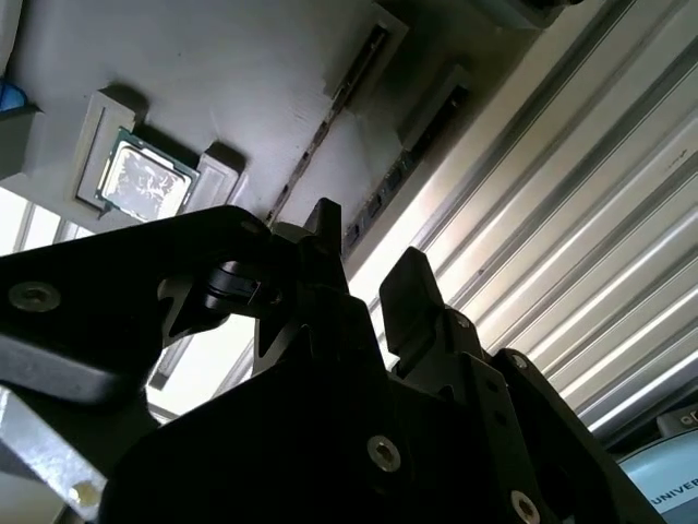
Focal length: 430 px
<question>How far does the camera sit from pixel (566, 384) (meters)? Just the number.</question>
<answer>0.267</answer>
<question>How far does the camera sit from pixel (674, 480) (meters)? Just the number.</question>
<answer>0.249</answer>
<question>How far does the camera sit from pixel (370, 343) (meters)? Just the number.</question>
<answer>0.085</answer>
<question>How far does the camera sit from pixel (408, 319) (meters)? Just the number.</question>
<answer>0.132</answer>
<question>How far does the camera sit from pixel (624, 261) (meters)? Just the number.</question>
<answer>0.223</answer>
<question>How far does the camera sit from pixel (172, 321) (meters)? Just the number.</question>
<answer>0.086</answer>
